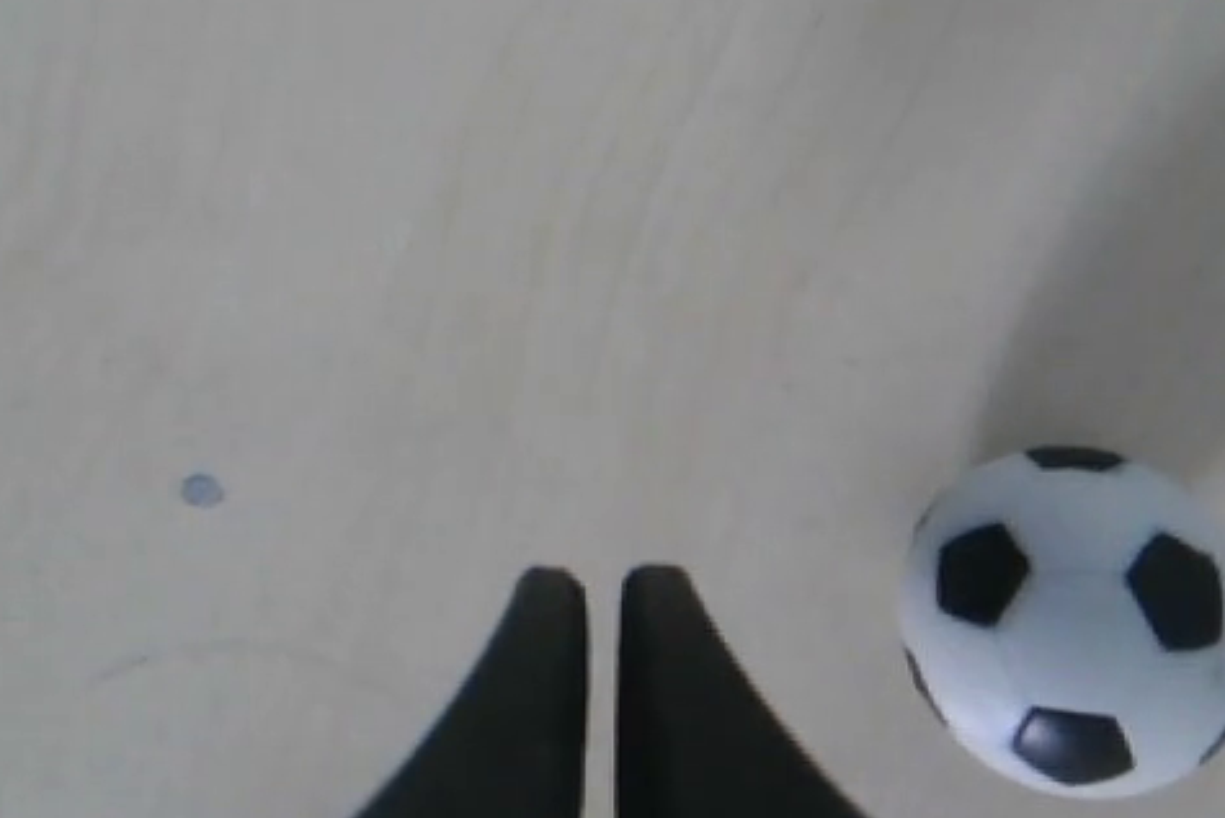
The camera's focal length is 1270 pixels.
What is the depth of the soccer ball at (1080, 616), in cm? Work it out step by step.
Physical span ≈ 3.3 cm
Opposite edges: (1080, 450), (1080, 796)
Apparent span = 796 - 450 = 346 px
Distance = focal length · physical span / apparent span = 1270 · 3.3 / 346 = 12.1 cm
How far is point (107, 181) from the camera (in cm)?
14.3
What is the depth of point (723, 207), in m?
0.144
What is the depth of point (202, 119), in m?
0.142
